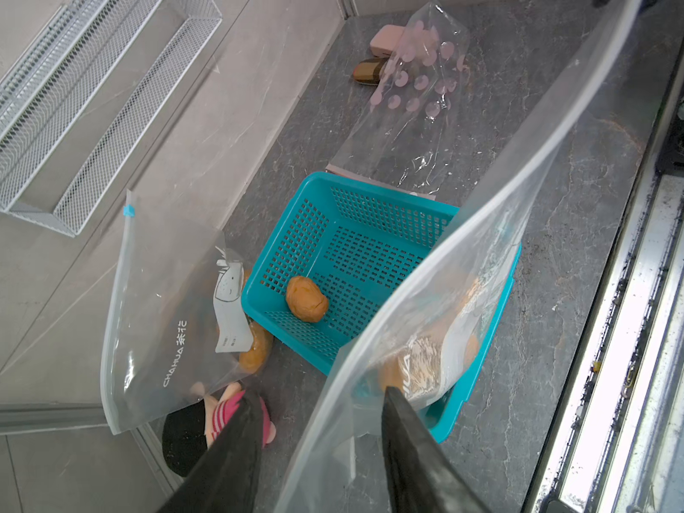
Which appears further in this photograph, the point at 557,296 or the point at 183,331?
the point at 557,296

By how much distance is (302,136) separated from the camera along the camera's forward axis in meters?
0.715

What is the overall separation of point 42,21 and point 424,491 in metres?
0.668

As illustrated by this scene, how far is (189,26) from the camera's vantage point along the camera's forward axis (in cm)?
50.1

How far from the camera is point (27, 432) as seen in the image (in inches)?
19.93

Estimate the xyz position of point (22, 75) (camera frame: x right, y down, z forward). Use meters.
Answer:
(-0.453, -0.240, 0.365)

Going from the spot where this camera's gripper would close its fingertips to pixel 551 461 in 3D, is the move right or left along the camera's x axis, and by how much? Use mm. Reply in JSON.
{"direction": "right", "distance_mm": 246}

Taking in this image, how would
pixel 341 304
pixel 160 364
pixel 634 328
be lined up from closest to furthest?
pixel 160 364 → pixel 634 328 → pixel 341 304

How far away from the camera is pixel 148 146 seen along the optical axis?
0.544 m

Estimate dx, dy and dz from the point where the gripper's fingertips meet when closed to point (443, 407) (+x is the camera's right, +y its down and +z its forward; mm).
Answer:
(115, 106, 229)

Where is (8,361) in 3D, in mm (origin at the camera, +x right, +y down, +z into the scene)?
(-595, 176, 478)

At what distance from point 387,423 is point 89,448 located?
0.763m

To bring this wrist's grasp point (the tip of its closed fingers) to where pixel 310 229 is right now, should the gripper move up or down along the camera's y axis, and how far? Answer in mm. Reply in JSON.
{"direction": "up", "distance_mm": 96}

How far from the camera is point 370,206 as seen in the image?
0.486 metres

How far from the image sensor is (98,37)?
15.48 inches

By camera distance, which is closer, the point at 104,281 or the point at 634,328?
the point at 634,328

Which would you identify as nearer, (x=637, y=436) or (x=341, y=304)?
(x=637, y=436)

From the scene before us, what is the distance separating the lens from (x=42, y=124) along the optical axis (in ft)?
1.238

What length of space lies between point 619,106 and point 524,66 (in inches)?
6.55

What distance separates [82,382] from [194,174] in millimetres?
486

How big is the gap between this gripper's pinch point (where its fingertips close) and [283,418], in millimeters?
454

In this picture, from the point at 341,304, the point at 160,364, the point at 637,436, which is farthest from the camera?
the point at 341,304

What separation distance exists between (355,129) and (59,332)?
70.7cm

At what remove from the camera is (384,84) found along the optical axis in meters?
0.576

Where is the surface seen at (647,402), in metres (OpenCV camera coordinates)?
(0.334, 0.150, 0.347)

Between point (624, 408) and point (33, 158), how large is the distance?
0.788 m

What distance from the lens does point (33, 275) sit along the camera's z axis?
466 millimetres
